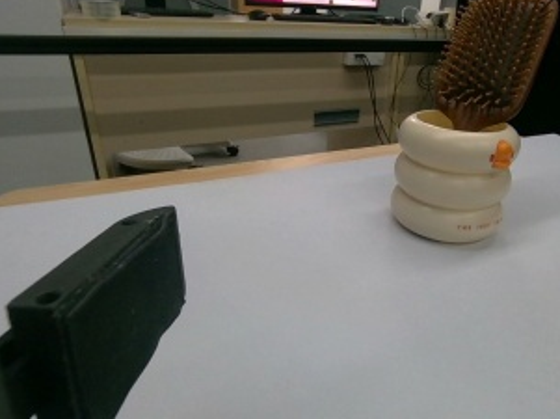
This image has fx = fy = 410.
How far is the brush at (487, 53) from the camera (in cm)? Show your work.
Real size ~ 7.7 cm
Endpoints: (451, 39), (534, 72)
Size in pixels = sqrt((534 - 451)**2 + (72 - 39)**2) = 89 px
Depth = focal length * real size / size in pixels = 410 * 7.7 / 89 = 35.5 cm
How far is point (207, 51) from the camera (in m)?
1.053
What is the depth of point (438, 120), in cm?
37.2
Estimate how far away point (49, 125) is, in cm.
120.0
